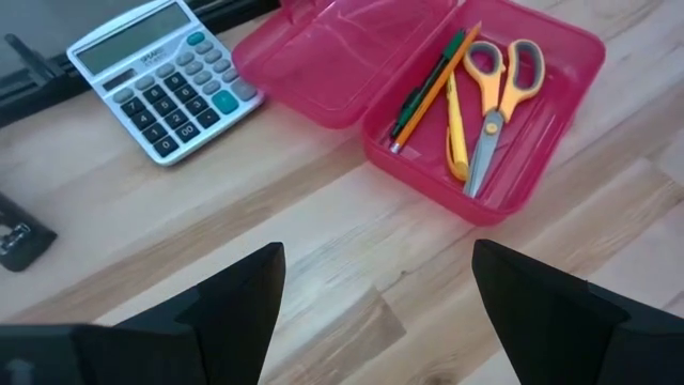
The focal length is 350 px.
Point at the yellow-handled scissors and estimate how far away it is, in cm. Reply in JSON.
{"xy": [497, 111], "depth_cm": 31.4}
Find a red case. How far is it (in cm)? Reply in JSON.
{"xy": [338, 57], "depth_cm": 34.4}
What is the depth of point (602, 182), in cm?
29.0
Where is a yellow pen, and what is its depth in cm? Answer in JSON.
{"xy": [456, 153], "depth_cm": 28.6}
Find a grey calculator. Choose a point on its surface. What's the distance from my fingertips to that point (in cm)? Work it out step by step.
Where the fingertips would meet: at (377, 256), depth ≈ 11.0 cm
Grey calculator: at (153, 62), depth ≈ 32.3 cm
Ahead = object depth - fingertip depth = 32.3 - 11.0 = 21.3 cm
Right of the fingertips ≈ -19.1 cm
Down from the fingertips ≈ -14.5 cm
Total distance = √(ahead² + right² + down²) = √(21.3² + (-19.1)² + (-14.5)²) = 32.1 cm
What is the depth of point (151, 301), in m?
0.25
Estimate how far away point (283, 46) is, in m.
0.34
